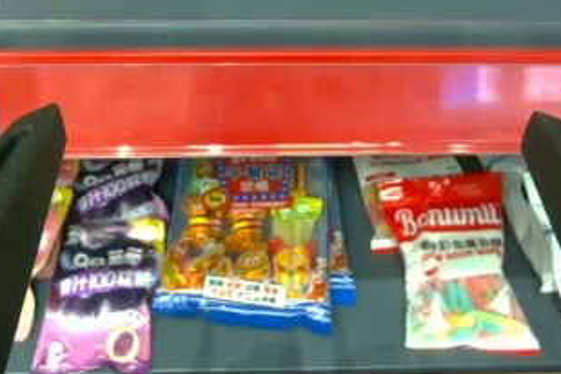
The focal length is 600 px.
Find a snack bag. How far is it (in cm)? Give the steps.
Position in the image: (442, 209)
Endpoints: (442, 176), (472, 346)
Span in the image = √((472 - 442)² + (346 - 176)²) = 173 px
True span ≈ 16.7 cm
Distance = focal length × true span / span in the image = 600 × 16.7 / 173 = 57.9 cm
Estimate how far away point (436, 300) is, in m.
0.54
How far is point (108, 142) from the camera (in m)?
0.22
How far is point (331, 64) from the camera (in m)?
0.20
